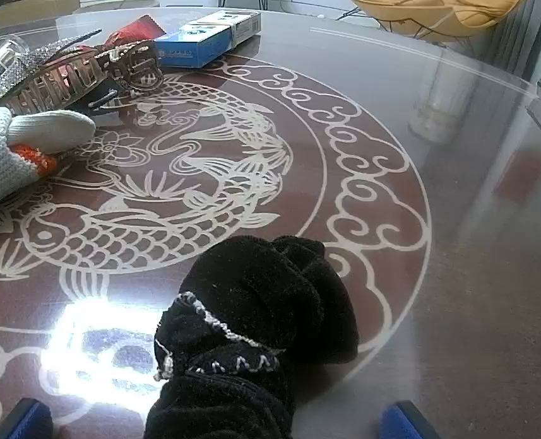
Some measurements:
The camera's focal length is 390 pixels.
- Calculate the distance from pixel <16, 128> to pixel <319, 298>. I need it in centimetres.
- The distance is about 15.2 cm.
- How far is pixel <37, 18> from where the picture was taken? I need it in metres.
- It's about 2.161 m away.
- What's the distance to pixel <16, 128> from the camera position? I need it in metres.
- Estimated at 0.149 m.
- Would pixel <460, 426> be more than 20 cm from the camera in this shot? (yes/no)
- No
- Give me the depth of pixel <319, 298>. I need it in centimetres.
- Looks like 10.0 cm.
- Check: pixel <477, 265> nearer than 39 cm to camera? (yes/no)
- Yes
